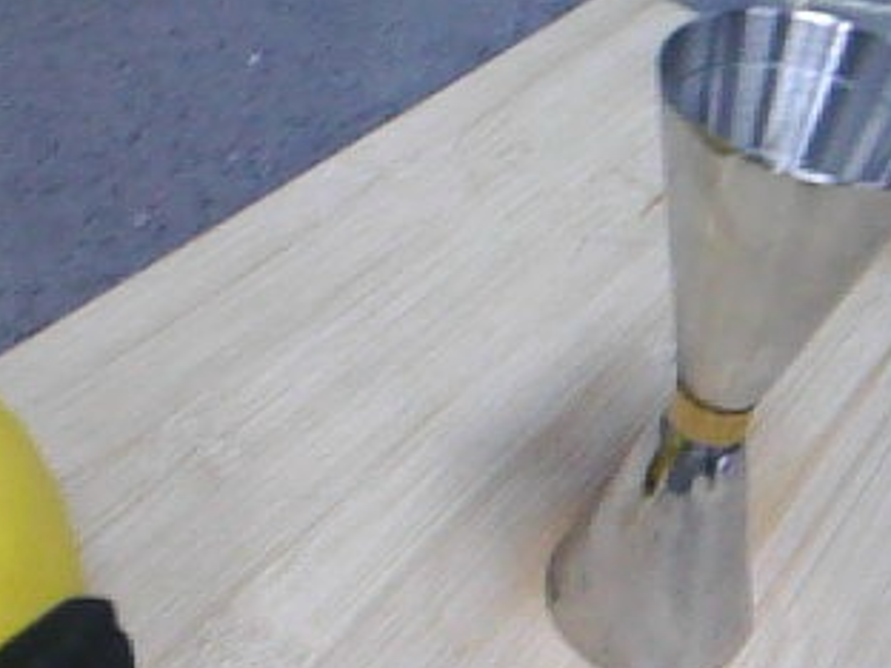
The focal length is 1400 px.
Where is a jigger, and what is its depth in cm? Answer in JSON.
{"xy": [781, 78], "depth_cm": 22.7}
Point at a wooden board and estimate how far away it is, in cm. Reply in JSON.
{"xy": [329, 429], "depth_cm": 29.4}
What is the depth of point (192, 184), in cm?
37.8
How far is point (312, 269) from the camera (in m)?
0.33
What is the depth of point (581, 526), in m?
0.27
